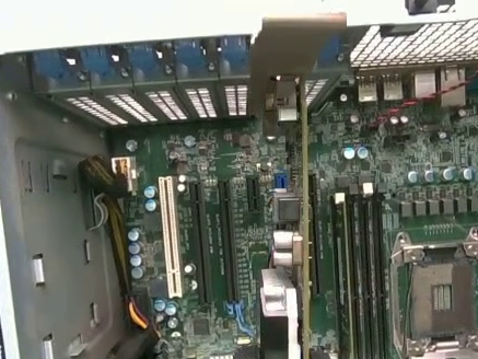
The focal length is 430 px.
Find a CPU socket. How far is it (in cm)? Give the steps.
Position in the image: (440, 280)
Endpoints: (437, 243), (444, 350)
Size in the image = √((444 - 437)² + (350 - 243)²) = 107 px
True size ≈ 8.1 cm
Depth = focal length × true size / size in the image = 430 × 8.1 / 107 = 32.6 cm
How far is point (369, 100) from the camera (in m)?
0.30
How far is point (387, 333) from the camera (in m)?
0.33
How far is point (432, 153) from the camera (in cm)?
31.8
